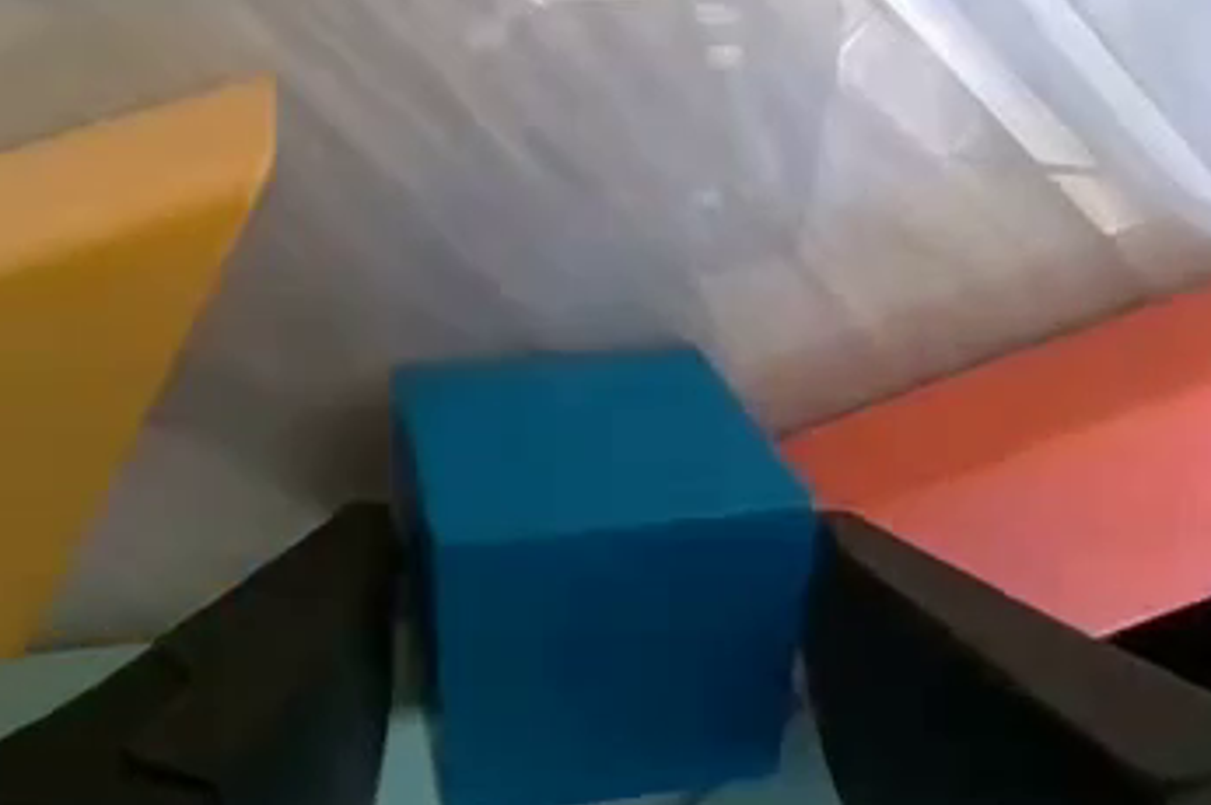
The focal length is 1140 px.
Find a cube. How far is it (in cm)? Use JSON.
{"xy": [607, 505], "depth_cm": 9.1}
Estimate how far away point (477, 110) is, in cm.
10.8
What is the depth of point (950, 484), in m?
0.116
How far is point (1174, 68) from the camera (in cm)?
11.7
